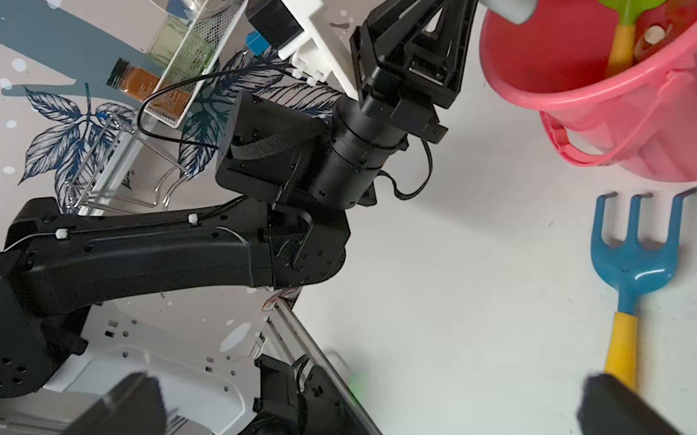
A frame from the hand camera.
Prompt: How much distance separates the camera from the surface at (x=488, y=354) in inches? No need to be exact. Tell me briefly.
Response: 18 in.

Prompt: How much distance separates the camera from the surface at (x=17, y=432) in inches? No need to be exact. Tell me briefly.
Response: 29 in.

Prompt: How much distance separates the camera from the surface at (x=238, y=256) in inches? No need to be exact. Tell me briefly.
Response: 14 in.

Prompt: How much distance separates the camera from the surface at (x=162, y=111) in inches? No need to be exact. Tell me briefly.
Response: 25 in.

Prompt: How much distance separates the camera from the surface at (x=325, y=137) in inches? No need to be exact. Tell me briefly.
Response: 13 in.

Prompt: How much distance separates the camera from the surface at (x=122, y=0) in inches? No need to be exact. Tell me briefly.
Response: 26 in.

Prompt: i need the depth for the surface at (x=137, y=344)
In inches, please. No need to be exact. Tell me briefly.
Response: 17 in.

